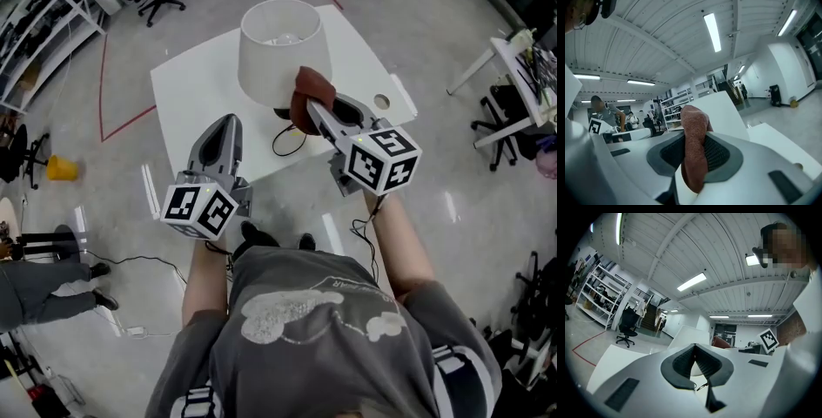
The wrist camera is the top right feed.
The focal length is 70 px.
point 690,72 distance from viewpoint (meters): 3.50
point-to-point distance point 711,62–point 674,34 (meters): 2.20
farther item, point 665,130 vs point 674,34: point 665,130
